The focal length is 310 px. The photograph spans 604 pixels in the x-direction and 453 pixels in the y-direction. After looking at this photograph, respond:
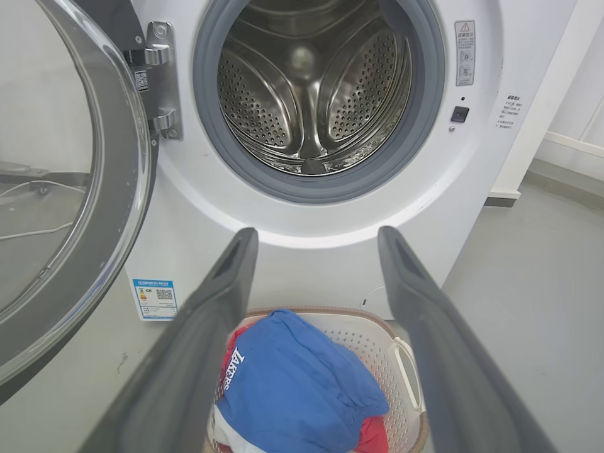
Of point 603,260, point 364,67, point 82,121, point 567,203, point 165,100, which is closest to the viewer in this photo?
point 82,121

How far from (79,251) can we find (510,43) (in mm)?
552

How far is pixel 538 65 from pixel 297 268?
18.89 inches

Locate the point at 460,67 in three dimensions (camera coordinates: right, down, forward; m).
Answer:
(0.215, -0.218, 0.399)

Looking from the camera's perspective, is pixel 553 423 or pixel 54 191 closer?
pixel 54 191

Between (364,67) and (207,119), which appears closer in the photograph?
(207,119)

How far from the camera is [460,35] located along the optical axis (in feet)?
1.234

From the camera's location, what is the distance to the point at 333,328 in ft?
1.839

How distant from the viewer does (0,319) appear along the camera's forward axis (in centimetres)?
26.4

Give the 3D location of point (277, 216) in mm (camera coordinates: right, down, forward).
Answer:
(-42, -17, 523)

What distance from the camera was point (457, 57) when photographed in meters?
0.392

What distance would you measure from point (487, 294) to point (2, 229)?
38.25 inches

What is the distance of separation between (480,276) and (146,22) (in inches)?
38.30

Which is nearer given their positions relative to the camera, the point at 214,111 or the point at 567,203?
the point at 214,111

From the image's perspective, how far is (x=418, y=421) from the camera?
1.318ft

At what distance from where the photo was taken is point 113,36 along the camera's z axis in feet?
0.979

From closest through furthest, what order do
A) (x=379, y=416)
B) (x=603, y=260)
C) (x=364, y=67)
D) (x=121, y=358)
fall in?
(x=379, y=416) < (x=121, y=358) < (x=364, y=67) < (x=603, y=260)

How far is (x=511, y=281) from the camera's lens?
0.886 meters

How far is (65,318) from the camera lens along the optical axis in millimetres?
263

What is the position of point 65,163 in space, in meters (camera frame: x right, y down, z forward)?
(-0.210, -0.056, 0.282)

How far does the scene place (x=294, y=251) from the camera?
1.793ft

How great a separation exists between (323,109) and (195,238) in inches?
18.95

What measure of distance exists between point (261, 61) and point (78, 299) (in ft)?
2.103
